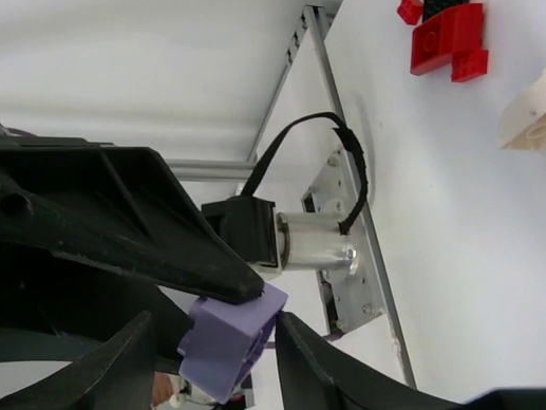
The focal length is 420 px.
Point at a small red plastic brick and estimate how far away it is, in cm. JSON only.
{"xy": [468, 66], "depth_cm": 29.2}
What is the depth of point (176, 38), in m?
0.611
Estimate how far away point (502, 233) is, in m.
0.278
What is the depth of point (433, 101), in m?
0.340
